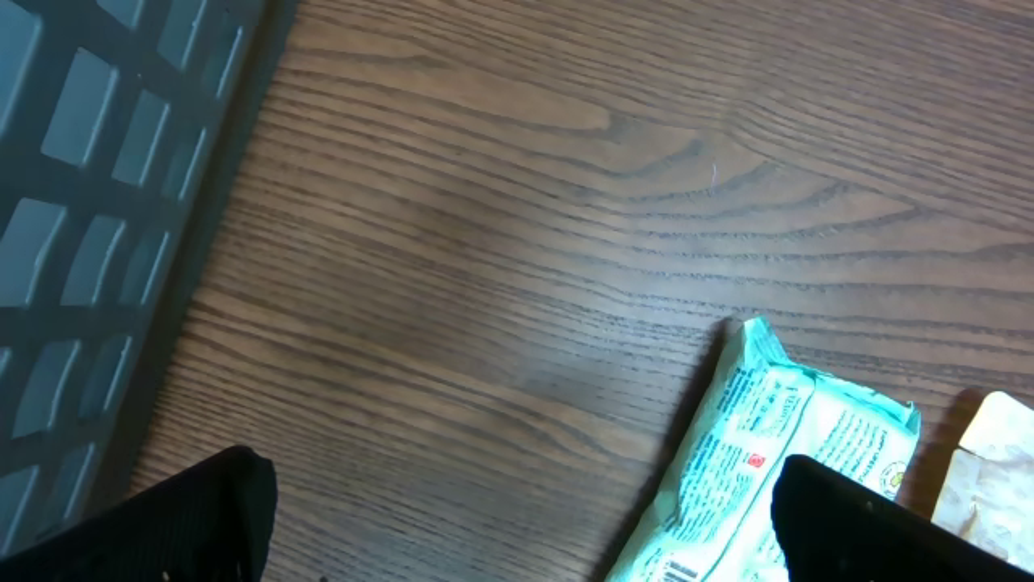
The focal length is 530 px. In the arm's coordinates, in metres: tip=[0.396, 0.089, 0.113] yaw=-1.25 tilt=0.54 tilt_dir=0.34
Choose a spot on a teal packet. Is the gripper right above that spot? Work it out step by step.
Teal packet: pixel (781, 411)
Where the gripper would land: (520, 399)
Offset right in the picture ~ 0.090 m
Offset up in the picture ~ -0.001 m
Picture right, in the arm's axes = (cos(yaw), sin(yaw)) = (cos(-1.25), sin(-1.25)) = (0.315, -0.949)
Picture up, in the arm's axes = (-sin(yaw), cos(yaw)) = (0.949, 0.315)
Move = offset right * picture right + offset up * picture up = 0.090 * (0.315, -0.949) + (-0.001) * (0.949, 0.315) = (0.027, -0.086) m
New position = tip + move = (0.396, 0.089) + (0.027, -0.086) = (0.423, 0.003) m
Distance to move = sqrt(0.027**2 + (-0.086)**2) = 0.090 m
Lined up (within 0.02 m)? 0.090 >= 0.02, so no
